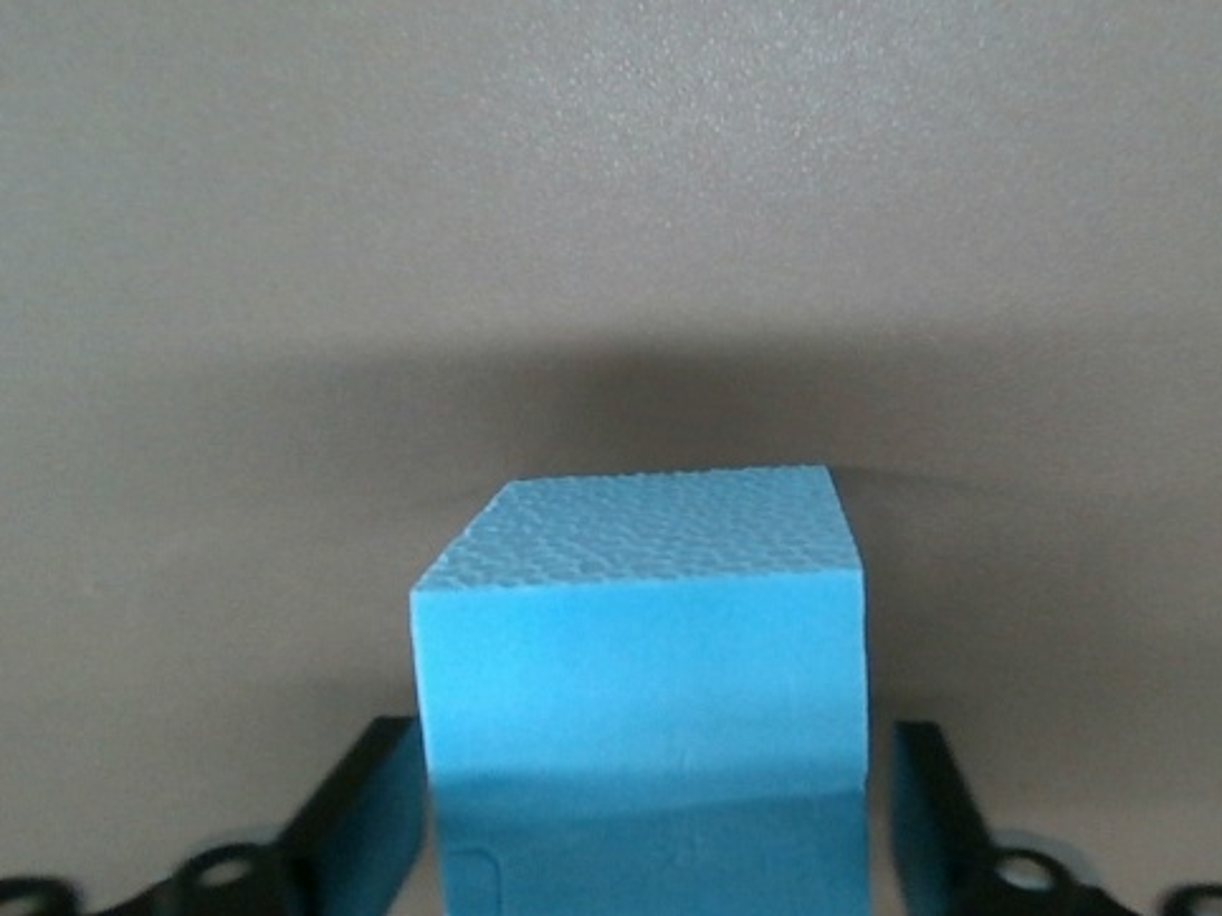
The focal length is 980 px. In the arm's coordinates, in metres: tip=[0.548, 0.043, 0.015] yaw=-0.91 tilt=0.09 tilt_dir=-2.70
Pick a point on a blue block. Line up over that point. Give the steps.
Blue block: pixel (641, 641)
Spot straight below the gripper: (657, 756)
Error right in the picture: about 0.002 m
Error up in the picture: about 0.035 m
Picture right, in the arm's axes = (cos(yaw), sin(yaw)) = (cos(-0.91), sin(-0.91)) = (0.614, -0.790)
Picture up, in the arm's axes = (-sin(yaw), cos(yaw)) = (0.790, 0.614)
Move = error right * picture right + error up * picture up = 0.002 * (0.614, -0.790) + 0.035 * (0.790, 0.614) = (0.029, 0.020) m
New position = tip + move = (0.548, 0.043) + (0.029, 0.020) = (0.577, 0.063) m
Distance to move = sqrt(0.029^2 + 0.020^2) = 0.035 m
Lined up before the move (within 0.02 m)? 0.035 >= 0.02, so no
